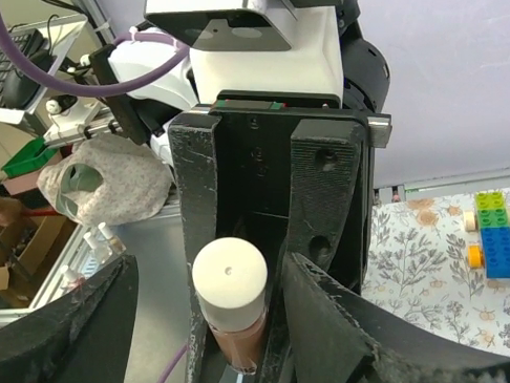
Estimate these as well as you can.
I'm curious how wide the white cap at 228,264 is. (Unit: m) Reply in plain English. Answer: The width of the white cap at 228,264 is 0.022 m.
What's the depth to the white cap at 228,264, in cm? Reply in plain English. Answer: In camera coordinates, the white cap at 228,264 has a depth of 14.3 cm.
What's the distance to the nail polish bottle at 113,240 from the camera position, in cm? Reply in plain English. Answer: The nail polish bottle at 113,240 is at a depth of 86.5 cm.
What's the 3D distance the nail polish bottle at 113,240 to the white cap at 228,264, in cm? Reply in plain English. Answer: The distance from the nail polish bottle at 113,240 to the white cap at 228,264 is 74.9 cm.
